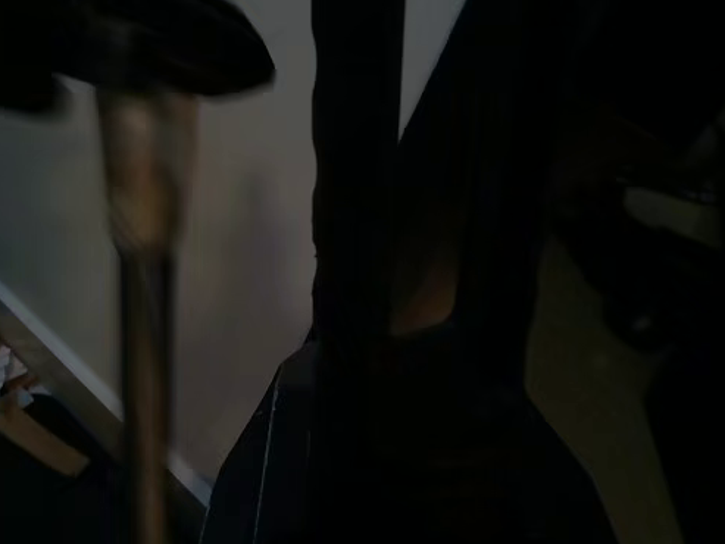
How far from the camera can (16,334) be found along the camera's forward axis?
76.0 centimetres

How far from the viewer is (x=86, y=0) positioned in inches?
5.32

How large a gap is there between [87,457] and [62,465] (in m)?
0.029

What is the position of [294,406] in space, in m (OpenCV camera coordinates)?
(-0.009, 0.017, 0.075)

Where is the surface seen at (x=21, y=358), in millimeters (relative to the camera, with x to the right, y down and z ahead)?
(-456, 115, 766)

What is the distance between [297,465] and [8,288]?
32.31 inches

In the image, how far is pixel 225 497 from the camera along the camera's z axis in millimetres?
65

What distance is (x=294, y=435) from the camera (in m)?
0.072

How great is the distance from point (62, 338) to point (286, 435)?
0.754m

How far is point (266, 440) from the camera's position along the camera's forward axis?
0.071m

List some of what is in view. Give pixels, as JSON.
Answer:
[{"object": "handle", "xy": [143, 288]}]

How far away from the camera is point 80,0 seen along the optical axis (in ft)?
0.439

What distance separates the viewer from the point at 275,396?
0.076 metres

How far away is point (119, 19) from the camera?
0.145 m
